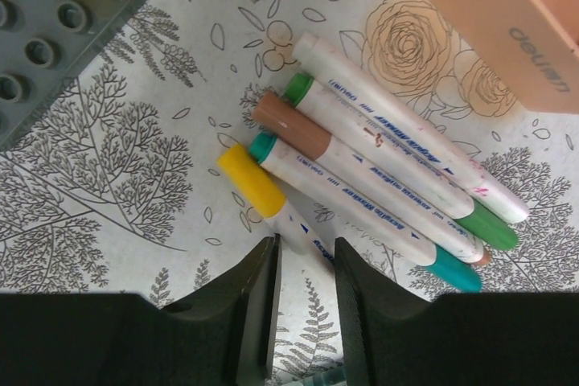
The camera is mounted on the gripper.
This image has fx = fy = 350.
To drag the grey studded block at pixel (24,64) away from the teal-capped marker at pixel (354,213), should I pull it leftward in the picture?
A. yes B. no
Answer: A
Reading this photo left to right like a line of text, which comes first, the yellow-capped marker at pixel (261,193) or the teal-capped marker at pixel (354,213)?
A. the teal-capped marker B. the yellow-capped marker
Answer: B
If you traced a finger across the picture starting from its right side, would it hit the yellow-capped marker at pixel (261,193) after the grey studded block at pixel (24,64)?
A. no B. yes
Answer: A
